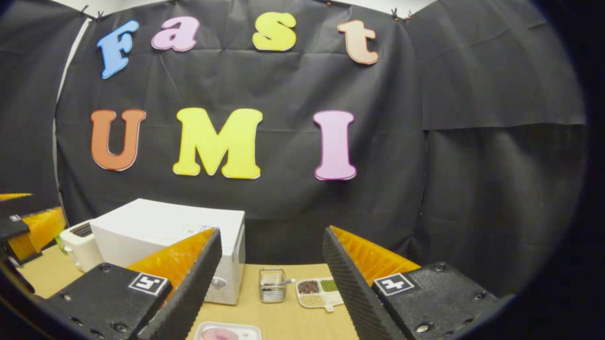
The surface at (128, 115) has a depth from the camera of 639 millimeters.
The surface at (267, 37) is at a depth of 785 millimeters.
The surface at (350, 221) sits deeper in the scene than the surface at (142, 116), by 258 millimeters.
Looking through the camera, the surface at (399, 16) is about 868 millimeters away.
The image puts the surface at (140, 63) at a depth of 622 millimeters.
